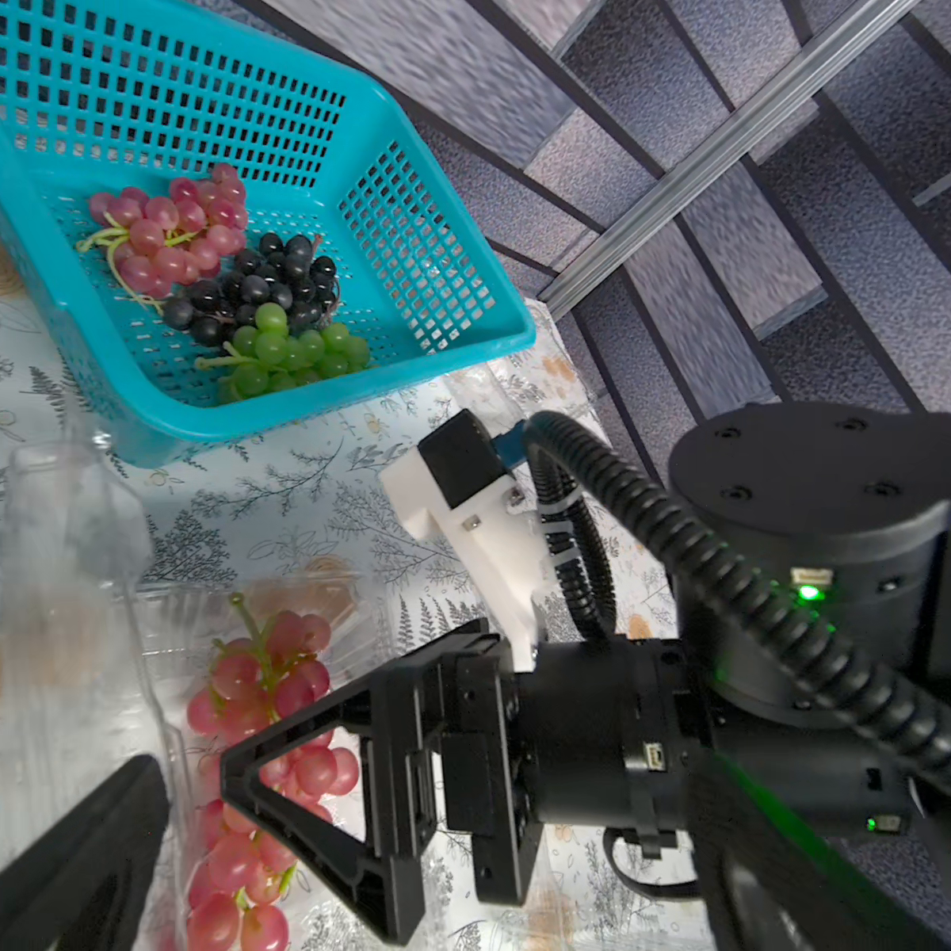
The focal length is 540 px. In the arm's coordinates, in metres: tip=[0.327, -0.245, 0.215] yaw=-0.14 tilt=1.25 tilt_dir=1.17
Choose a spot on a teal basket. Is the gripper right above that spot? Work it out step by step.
Teal basket: at (105, 93)
Spot straight below the gripper: (116, 866)
Gap right in the picture ≈ -0.143 m
Gap up in the picture ≈ 0.348 m
Picture right, in the arm's axes = (cos(yaw), sin(yaw)) = (cos(-0.14), sin(-0.14)) = (0.990, -0.140)
Picture up, in the arm's axes = (-sin(yaw), cos(yaw)) = (0.140, 0.990)
Move = gap right * picture right + gap up * picture up = -0.143 * (0.990, -0.140) + 0.348 * (0.140, 0.990) = (-0.093, 0.365) m
Target = tip + move = (0.327, -0.245) + (-0.093, 0.365) = (0.234, 0.120) m
Distance to move = sqrt((-0.093)^2 + 0.365^2) = 0.377 m
Lined up (within 0.02 m)? 0.377 >= 0.02, so no
